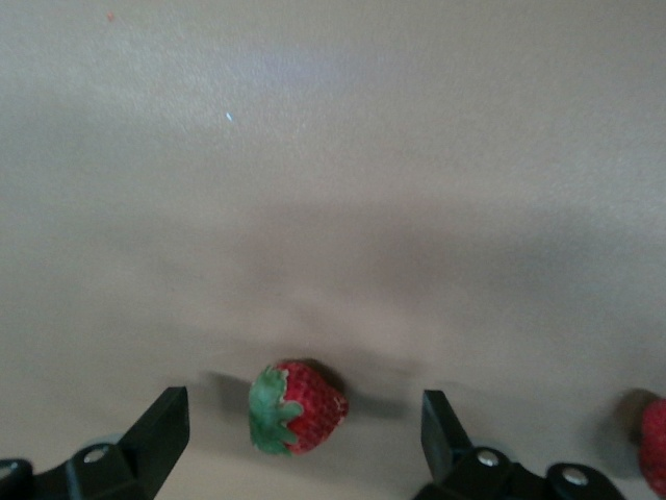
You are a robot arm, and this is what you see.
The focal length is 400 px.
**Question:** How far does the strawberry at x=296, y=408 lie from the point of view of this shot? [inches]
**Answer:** About 5 inches.

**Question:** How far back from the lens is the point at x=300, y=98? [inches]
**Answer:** 5 inches.

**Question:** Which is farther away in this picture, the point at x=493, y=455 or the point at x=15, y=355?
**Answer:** I'd go with the point at x=15, y=355.

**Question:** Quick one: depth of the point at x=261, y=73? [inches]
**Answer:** About 5 inches.

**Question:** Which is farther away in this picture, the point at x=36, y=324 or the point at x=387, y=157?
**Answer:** The point at x=36, y=324 is more distant.

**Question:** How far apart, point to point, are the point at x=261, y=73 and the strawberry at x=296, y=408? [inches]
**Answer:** Around 5 inches.

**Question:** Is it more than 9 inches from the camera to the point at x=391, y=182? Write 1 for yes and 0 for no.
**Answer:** 0

